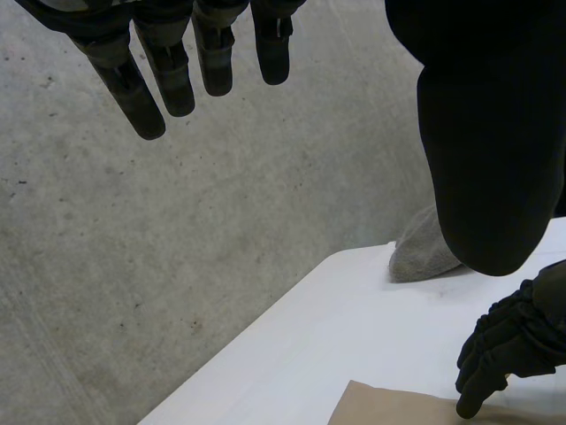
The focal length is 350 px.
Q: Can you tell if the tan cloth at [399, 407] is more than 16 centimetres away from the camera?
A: yes
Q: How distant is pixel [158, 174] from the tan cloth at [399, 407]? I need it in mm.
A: It's about 553 millimetres.
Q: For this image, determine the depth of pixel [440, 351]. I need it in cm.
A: Maybe 41.6 centimetres.
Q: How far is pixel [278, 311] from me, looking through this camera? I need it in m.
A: About 0.750 metres from the camera.
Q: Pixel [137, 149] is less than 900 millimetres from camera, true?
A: yes
